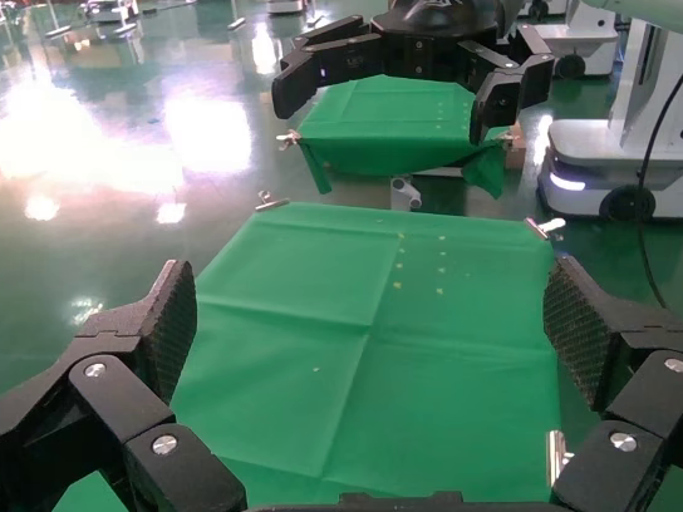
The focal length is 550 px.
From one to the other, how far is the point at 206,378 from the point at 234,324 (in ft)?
0.405

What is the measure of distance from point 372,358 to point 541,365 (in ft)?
0.858

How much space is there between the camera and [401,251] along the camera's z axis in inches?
43.83

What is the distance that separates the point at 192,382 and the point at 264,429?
0.142 meters

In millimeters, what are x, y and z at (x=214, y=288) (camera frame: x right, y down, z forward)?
(-234, 59, 999)

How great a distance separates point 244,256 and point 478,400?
532 mm

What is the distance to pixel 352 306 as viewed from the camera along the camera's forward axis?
97.2 cm

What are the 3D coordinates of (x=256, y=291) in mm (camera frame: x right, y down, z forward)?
(-155, 65, 999)

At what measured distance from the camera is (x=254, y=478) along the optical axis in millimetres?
681

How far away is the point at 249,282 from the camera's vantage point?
1016 millimetres

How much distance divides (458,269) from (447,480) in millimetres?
469

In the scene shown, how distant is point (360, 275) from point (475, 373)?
0.301 meters

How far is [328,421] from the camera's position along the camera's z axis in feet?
2.506

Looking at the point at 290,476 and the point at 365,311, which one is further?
the point at 365,311

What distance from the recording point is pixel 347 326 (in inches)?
36.32

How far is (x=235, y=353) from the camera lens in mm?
864

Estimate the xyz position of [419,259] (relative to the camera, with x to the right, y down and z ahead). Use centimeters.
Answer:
(15.6, 0.6, 109.9)

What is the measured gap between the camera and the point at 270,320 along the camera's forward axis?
36.62 inches

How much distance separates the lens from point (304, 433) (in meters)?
0.742
